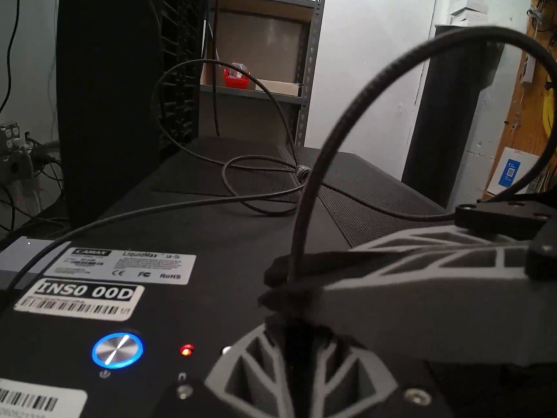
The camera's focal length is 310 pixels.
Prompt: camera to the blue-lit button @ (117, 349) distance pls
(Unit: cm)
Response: The depth is 10.5 cm.

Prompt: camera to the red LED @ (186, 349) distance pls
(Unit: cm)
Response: The depth is 11.2 cm.

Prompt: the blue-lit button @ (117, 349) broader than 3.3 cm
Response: Nope.

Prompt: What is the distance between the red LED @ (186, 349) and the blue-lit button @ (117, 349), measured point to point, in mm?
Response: Best guess: 24 mm.

